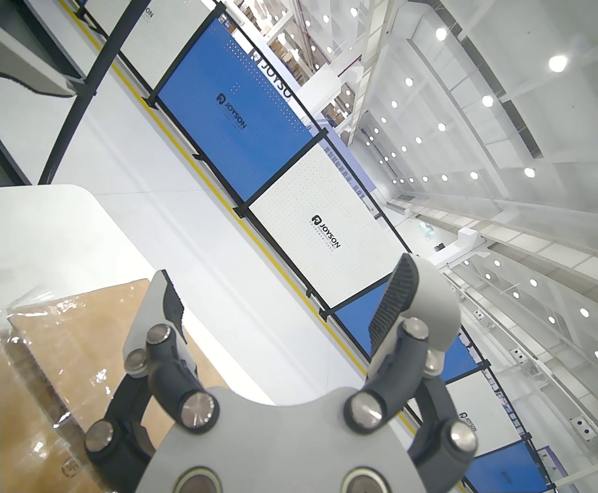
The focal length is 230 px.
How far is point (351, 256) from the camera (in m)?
2.268
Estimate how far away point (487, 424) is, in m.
2.453
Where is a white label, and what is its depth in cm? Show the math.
Pixel: (312, 213)
Edge pixels: (283, 175), (370, 283)
Apparent size = sqrt((370 - 283)^2 + (283 - 175)^2) = 139 px
Actual size ≈ 139.5 cm
Distance from the camera = focal length * actual size / apparent size = 230 * 139.5 / 139 = 230.8 cm
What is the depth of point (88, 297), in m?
0.178
